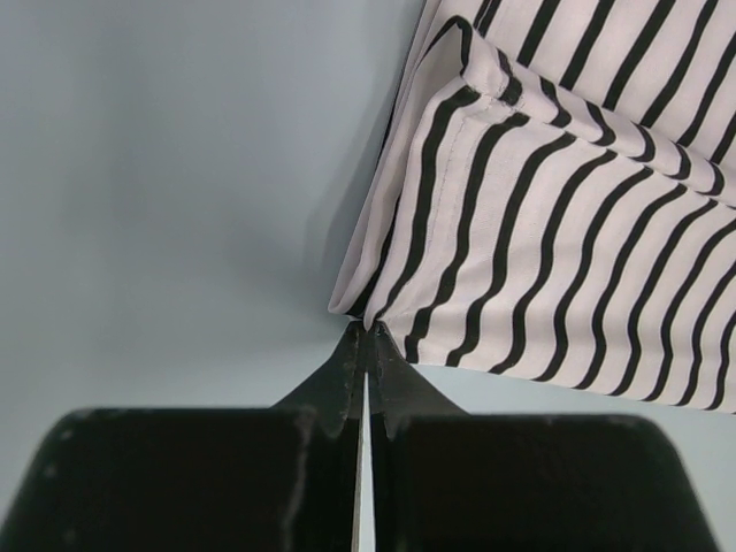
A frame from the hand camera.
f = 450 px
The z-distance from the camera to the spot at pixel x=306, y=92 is 12.7cm.
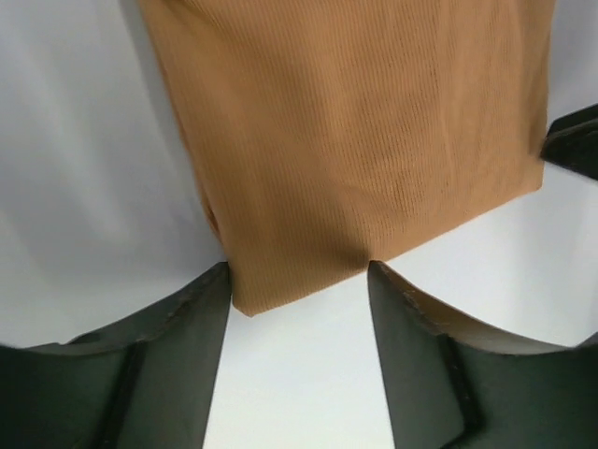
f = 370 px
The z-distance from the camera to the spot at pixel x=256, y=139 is 12.9cm.
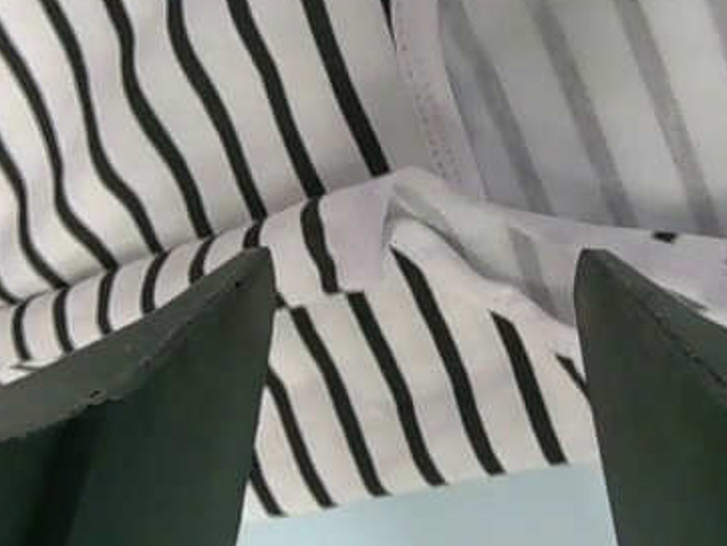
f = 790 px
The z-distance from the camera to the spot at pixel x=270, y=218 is 20.4cm.
